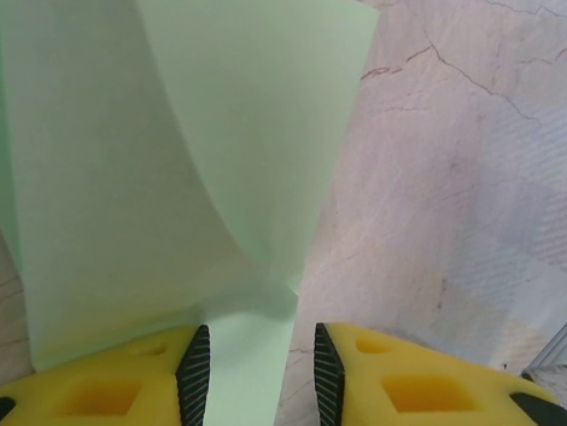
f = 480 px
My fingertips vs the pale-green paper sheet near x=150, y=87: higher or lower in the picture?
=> Lower
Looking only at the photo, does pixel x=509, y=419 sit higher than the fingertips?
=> No
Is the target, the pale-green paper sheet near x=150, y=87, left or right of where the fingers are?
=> Left
